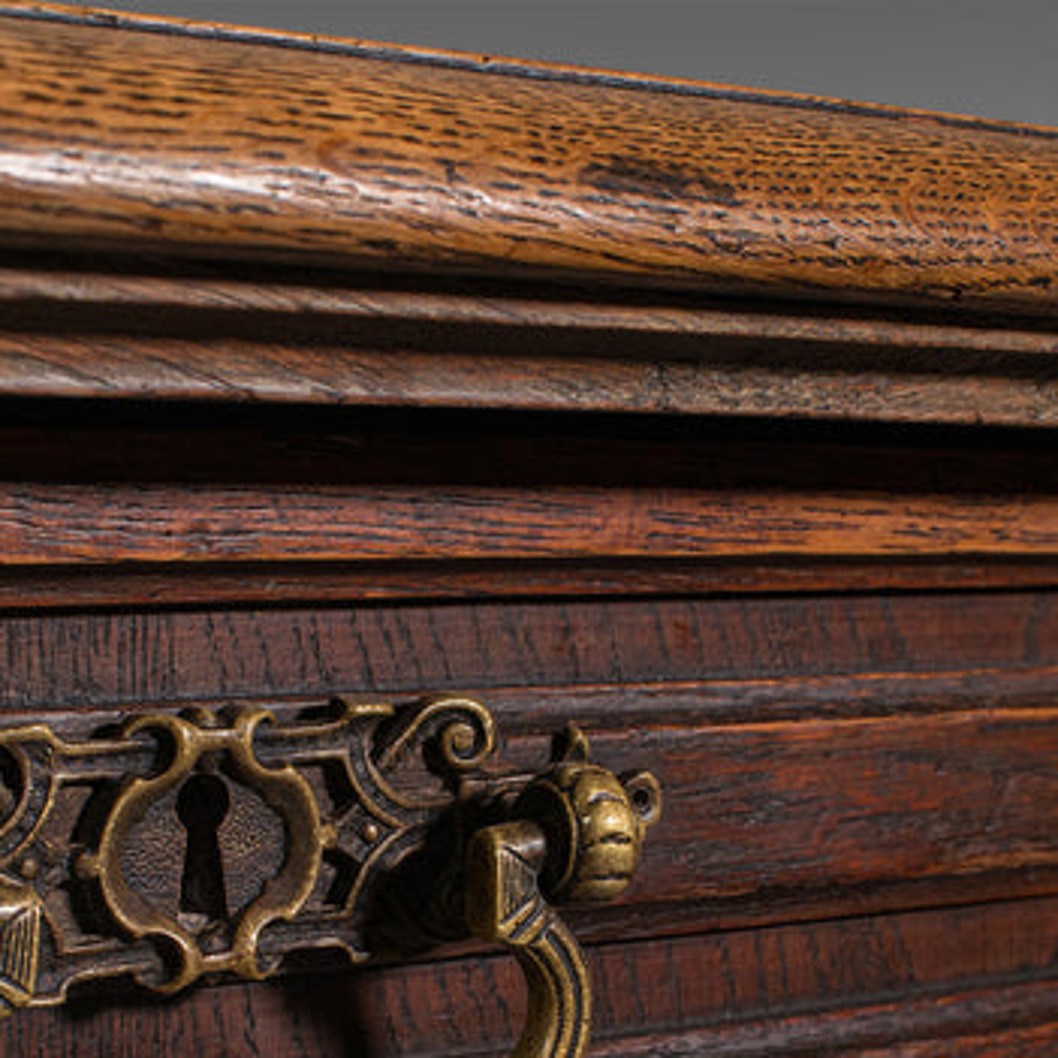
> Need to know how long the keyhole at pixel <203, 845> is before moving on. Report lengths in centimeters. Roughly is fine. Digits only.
2
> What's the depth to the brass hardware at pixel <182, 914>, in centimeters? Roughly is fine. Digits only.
43
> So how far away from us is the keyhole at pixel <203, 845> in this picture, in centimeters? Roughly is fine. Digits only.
42
